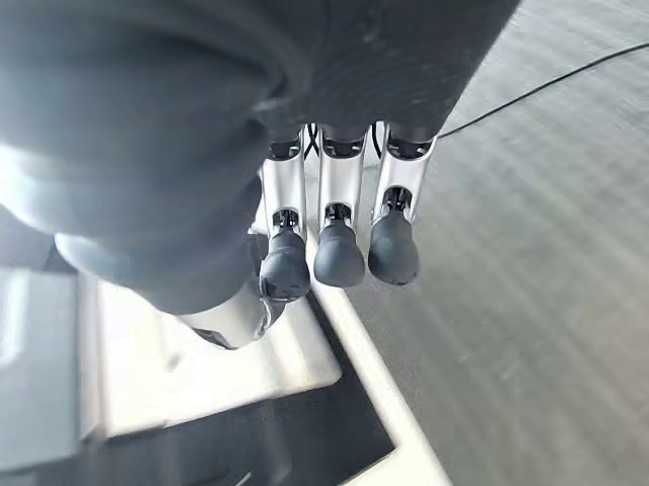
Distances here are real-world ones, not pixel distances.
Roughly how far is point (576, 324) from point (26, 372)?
0.762m

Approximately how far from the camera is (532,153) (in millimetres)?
611

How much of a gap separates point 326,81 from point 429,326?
2.227 feet

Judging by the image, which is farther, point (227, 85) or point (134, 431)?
point (134, 431)

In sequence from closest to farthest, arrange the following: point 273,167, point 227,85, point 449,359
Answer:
1. point 227,85
2. point 273,167
3. point 449,359

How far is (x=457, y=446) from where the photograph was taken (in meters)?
0.610

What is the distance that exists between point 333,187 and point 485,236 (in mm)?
599

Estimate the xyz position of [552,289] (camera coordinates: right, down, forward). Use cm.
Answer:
(41.8, 5.1, 55.8)

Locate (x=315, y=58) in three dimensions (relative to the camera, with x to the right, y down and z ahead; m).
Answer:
(0.001, -0.044, 0.070)

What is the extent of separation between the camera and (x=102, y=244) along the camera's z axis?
0.071 meters

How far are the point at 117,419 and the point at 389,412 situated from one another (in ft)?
1.762

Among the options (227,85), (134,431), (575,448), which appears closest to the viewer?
(227,85)

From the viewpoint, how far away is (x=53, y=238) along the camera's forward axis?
453 mm

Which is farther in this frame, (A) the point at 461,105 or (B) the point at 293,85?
(A) the point at 461,105

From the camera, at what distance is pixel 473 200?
2.183ft

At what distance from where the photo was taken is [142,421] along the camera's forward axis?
375 mm

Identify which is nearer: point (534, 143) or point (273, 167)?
point (273, 167)

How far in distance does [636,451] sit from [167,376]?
2.230ft

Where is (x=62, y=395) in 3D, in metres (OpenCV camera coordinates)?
(-0.268, 0.147, 0.347)

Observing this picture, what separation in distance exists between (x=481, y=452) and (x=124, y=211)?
0.720m

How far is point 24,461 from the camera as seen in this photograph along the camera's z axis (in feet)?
0.956

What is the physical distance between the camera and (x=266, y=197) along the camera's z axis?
0.460ft

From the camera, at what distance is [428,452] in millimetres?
639
